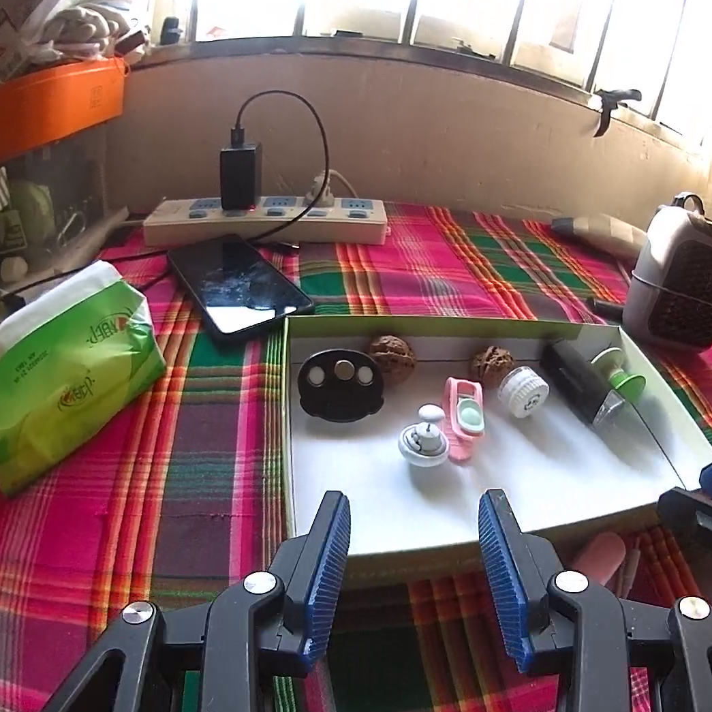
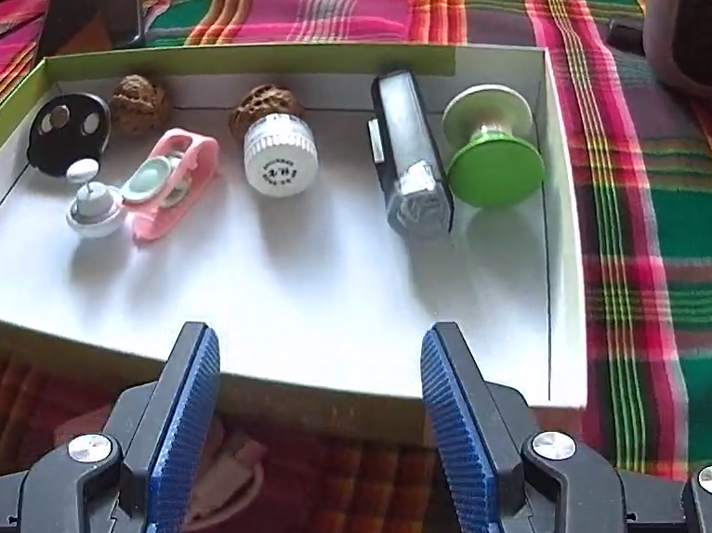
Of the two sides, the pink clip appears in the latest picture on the left.
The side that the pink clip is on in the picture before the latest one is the right.
